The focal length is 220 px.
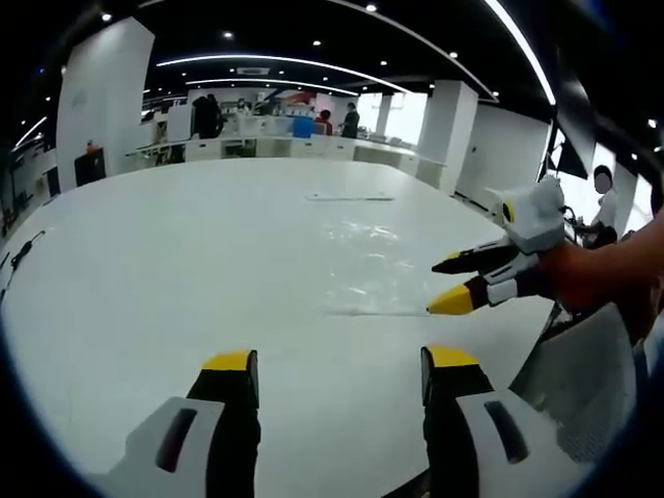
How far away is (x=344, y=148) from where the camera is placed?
242.0 centimetres

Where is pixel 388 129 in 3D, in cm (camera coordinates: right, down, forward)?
(139.1, -331.1, 525.7)

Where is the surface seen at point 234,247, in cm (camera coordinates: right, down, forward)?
(-17.2, -0.5, 34.2)

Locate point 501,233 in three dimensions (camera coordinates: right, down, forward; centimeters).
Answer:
(62.7, -6.3, 66.9)

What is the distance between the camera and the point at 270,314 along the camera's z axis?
24.3 cm

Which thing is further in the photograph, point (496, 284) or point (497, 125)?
point (497, 125)

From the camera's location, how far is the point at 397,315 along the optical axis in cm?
27.4

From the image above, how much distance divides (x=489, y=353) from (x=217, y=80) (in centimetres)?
677.0

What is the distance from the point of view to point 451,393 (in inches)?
2.44

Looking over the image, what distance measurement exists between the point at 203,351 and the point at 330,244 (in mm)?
277

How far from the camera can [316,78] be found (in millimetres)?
4999

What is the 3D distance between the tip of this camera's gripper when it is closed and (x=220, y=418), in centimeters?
8.4

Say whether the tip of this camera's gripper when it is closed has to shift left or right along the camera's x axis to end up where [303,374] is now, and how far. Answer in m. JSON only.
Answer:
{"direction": "left", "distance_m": 0.031}

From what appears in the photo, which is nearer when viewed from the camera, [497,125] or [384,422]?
[384,422]

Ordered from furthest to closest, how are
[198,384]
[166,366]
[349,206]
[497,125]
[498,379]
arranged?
[497,125] > [349,206] > [498,379] > [166,366] > [198,384]

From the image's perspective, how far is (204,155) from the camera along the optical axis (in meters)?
1.68

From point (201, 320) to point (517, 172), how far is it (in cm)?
494.4

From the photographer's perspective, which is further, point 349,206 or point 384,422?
point 349,206

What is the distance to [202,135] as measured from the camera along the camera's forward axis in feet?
5.48

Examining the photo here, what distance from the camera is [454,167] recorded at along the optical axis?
3.55 m

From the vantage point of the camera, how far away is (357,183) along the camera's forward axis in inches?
31.60

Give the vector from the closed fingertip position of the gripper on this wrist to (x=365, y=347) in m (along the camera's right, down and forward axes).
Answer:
(0.034, 0.057, 0.103)

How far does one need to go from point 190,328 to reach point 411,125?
5.77 metres

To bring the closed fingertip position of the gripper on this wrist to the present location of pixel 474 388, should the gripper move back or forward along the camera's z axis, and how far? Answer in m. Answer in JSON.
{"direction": "back", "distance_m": 0.064}

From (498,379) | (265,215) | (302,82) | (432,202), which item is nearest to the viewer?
(498,379)

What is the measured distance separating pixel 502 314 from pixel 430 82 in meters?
5.21

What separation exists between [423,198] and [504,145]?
436.7 centimetres
